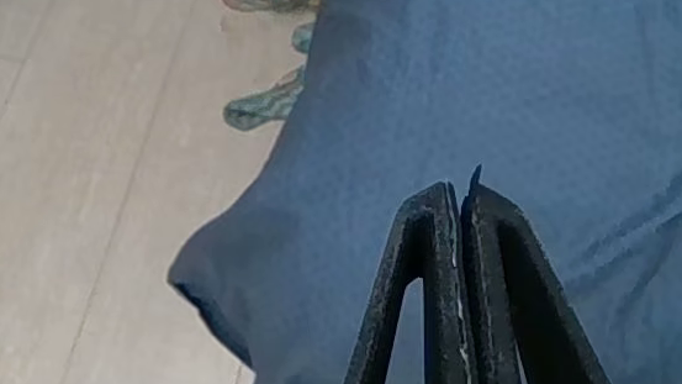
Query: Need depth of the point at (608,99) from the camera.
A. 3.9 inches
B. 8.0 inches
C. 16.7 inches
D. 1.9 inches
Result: C
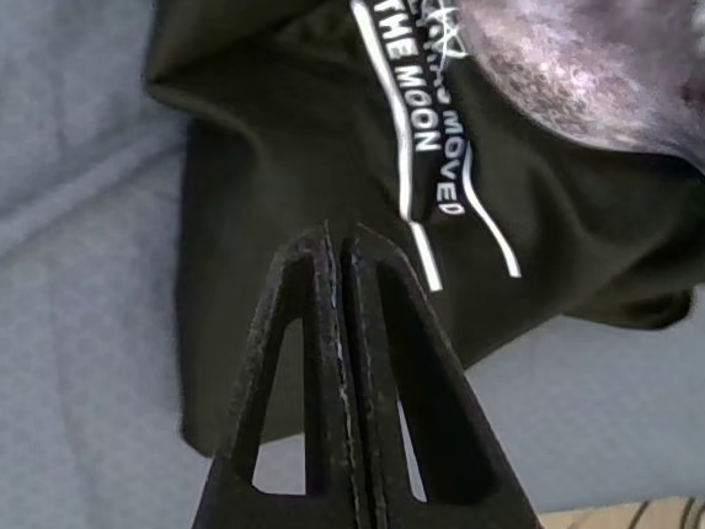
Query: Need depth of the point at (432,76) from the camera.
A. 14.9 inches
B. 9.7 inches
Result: B
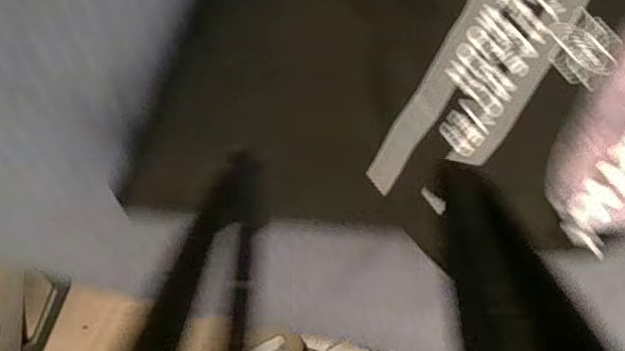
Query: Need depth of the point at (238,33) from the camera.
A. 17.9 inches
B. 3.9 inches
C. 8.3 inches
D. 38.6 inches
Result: C
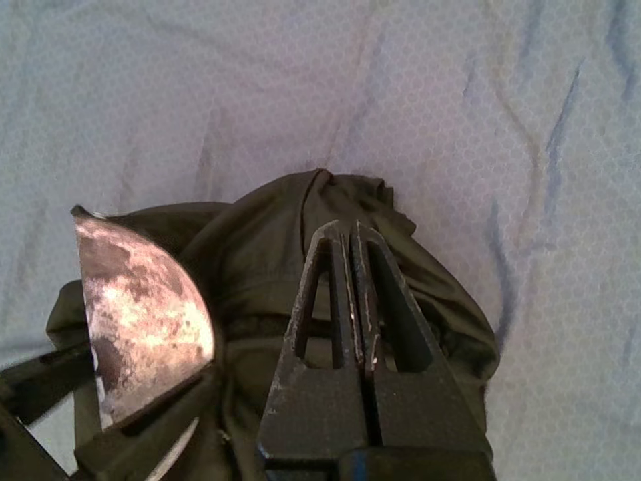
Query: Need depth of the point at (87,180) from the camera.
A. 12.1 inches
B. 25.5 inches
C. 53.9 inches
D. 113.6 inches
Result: A
